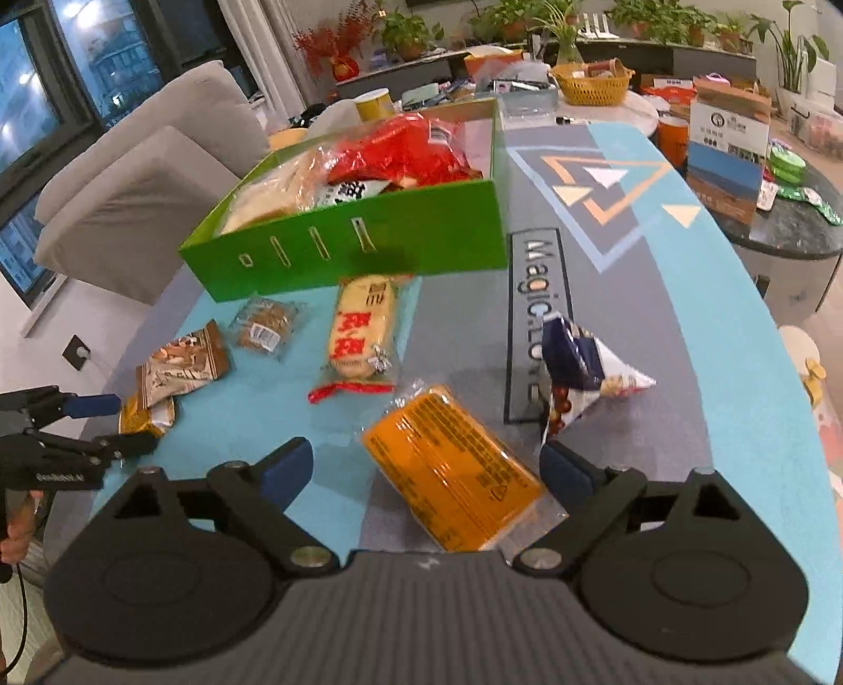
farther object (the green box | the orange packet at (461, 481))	green box
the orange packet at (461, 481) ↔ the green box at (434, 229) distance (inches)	6
